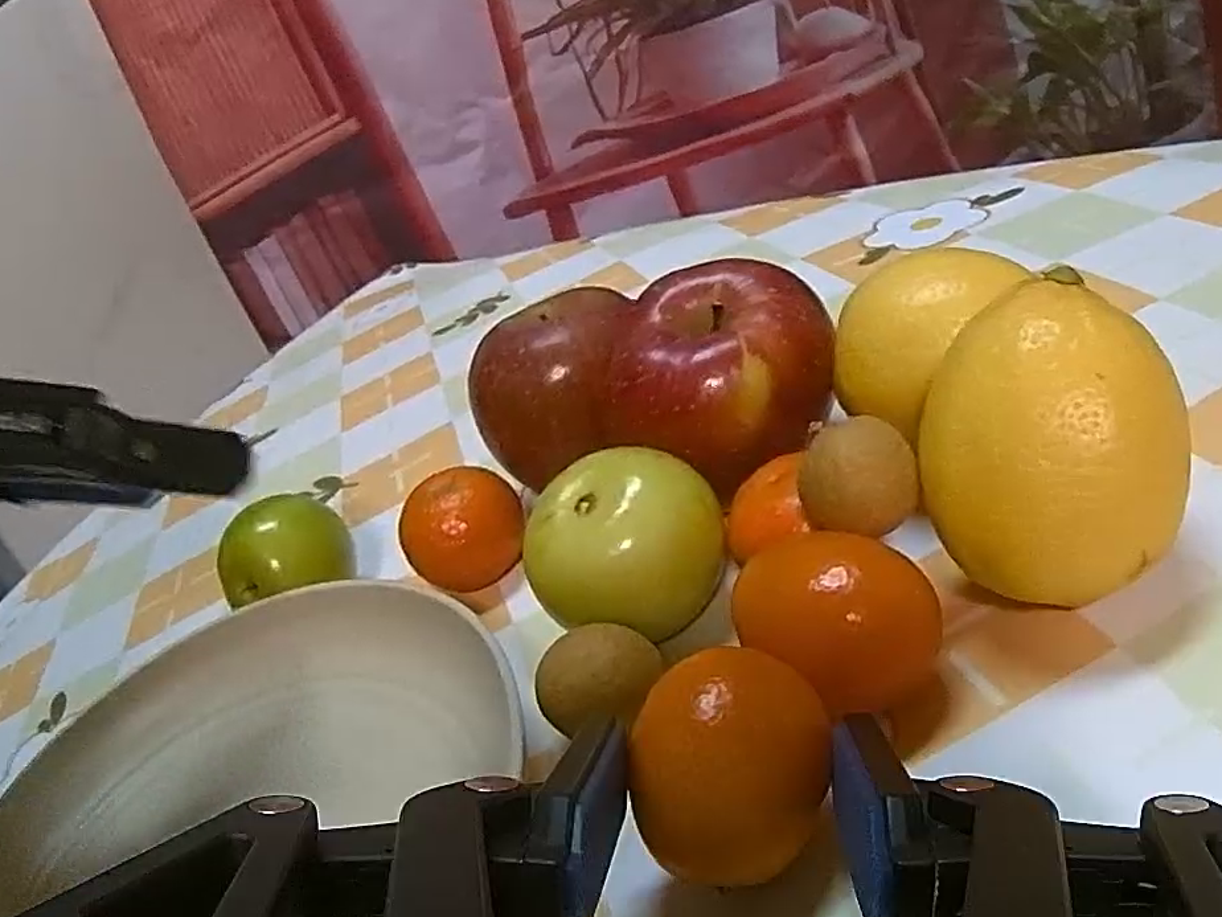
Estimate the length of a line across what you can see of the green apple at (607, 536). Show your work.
True size ≈ 4.5 cm
Edge pixels: (528, 523), (724, 557)
Size in pixels = √((724 − 528)² + (557 − 523)²) = 199 px
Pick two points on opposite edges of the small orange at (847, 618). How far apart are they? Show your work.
True size ≈ 3.9 cm
Edge pixels: (761, 553), (928, 680)
Size in pixels = √((928 − 761)² + (680 − 553)²) = 210 px
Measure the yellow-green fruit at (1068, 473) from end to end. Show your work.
True size ≈ 5.7 cm
Edge pixels: (973, 320), (1134, 577)
Size in pixels = √((1134 − 973)² + (577 − 320)²) = 303 px
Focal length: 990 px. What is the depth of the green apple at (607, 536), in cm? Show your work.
Distance from the camera = focal length × true size ÷ size in pixels = 990 × 4.5 ÷ 199 = 22.4 cm
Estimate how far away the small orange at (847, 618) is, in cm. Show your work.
Distance from the camera = focal length × true size ÷ size in pixels = 990 × 3.9 ÷ 210 = 18.4 cm
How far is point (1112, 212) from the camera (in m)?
0.349
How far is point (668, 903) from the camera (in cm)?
16.8
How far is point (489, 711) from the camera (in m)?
0.199
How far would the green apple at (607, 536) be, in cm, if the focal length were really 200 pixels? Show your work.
Distance from the camera = focal length × true size ÷ size in pixels = 200 × 4.5 ÷ 199 = 4.5 cm
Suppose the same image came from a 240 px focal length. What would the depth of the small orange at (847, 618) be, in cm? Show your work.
Distance from the camera = focal length × true size ÷ size in pixels = 240 × 3.9 ÷ 210 = 4.5 cm
